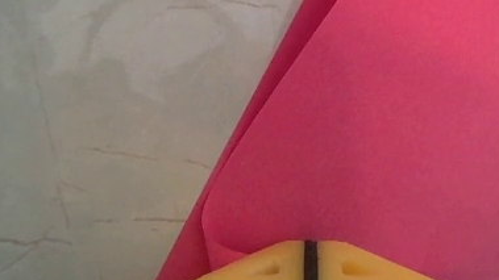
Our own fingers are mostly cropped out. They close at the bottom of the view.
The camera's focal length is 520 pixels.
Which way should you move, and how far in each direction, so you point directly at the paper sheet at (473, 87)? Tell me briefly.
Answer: About 3cm right and 2cm up.
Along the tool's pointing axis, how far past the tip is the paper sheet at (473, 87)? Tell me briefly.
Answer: The paper sheet at (473, 87): 3cm.
